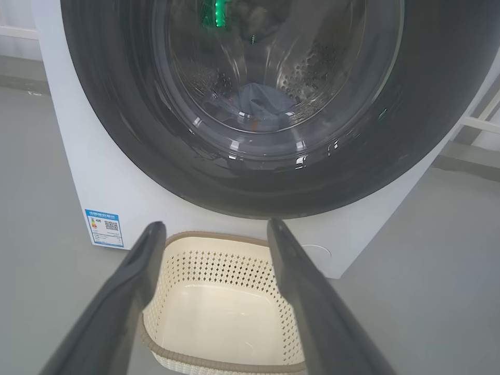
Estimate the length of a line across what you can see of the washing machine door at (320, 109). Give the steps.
Actual span ≈ 45.6 cm
Edge pixels: (93, 109), (464, 109)
Span in the image = 464 - 93 = 371 px
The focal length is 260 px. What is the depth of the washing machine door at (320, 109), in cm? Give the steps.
Depth = focal length × actual span / span in the image = 260 × 45.6 / 371 = 32.0 cm
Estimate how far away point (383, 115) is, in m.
0.325
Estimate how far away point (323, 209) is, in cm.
39.3
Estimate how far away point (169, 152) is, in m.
0.366
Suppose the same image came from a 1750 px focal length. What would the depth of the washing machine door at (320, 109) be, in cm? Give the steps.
Depth = focal length × actual span / span in the image = 1750 × 45.6 / 371 = 215.1 cm
